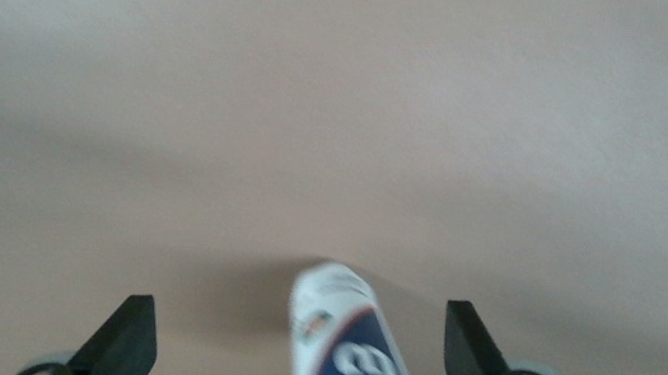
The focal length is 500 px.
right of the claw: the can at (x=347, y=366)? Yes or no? yes
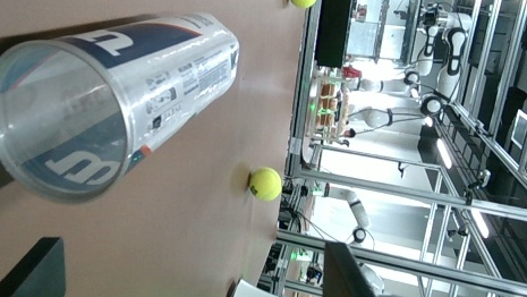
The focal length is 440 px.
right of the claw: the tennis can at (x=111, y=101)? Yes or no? no
